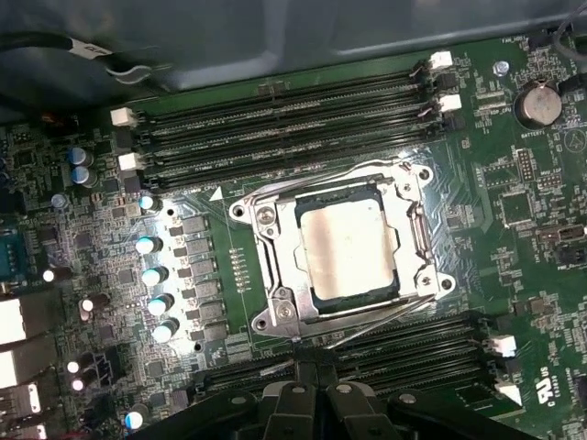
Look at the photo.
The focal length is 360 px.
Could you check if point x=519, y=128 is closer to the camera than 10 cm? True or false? False.
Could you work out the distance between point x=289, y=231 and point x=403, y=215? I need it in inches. 2 in.
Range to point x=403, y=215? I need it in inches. 7 in.
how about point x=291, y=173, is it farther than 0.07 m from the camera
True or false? True.
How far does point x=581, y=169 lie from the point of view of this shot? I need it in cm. 19 cm.
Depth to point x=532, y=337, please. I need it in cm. 19 cm.
